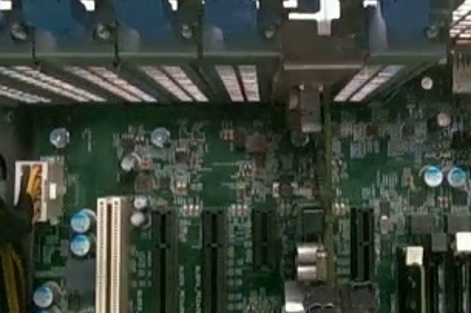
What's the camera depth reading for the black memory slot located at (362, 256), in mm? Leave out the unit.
247
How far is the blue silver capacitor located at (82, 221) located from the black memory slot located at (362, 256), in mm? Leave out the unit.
113
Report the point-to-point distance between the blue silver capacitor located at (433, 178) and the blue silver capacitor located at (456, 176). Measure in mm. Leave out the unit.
10
